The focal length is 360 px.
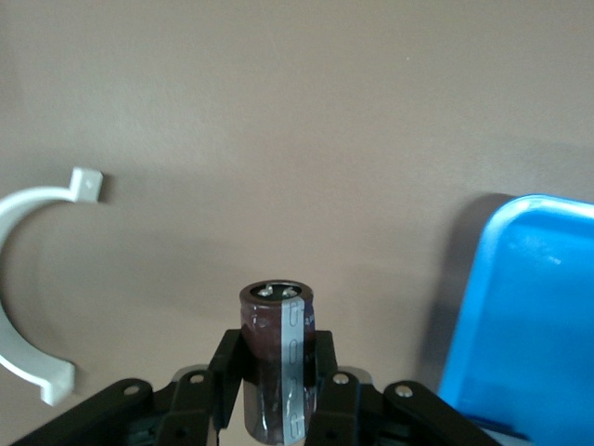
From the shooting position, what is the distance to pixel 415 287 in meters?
0.292

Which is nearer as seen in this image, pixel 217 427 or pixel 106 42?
pixel 217 427

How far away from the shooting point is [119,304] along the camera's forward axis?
0.311m

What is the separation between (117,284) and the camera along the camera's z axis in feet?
1.013

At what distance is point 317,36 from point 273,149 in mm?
92

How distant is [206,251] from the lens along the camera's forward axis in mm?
300

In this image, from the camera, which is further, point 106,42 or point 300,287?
point 106,42

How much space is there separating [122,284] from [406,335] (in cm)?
24.6

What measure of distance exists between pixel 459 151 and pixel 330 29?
0.137 meters

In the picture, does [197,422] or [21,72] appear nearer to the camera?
[197,422]

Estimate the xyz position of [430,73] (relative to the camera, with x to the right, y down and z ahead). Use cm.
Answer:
(9.9, -11.7, 27.3)

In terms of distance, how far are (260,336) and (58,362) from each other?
28.0cm

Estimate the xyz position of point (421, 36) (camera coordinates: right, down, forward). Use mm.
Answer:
(92, -144, 271)

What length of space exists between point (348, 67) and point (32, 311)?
0.342 m

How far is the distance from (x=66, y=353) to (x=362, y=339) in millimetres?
263

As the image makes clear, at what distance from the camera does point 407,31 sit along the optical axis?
271 millimetres

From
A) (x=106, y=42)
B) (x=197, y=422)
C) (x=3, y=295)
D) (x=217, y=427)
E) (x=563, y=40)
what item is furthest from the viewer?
(x=3, y=295)

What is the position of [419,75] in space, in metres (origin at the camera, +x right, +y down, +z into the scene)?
(0.091, -0.116, 0.274)

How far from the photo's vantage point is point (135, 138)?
0.965ft

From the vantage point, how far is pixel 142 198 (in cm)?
29.9

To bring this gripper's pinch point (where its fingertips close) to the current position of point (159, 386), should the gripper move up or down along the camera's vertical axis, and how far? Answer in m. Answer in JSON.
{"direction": "down", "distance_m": 0.079}

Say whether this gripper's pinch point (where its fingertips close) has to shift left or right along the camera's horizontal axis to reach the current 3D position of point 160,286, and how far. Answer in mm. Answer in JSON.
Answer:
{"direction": "left", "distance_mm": 109}

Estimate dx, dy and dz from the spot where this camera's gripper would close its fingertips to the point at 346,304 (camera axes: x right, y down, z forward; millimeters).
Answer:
(49, 2, 133)

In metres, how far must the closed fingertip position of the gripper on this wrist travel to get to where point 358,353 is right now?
0.156

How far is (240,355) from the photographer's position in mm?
151

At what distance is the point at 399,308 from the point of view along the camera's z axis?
295 mm

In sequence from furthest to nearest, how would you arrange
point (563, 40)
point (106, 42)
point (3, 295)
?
point (3, 295) > point (106, 42) > point (563, 40)
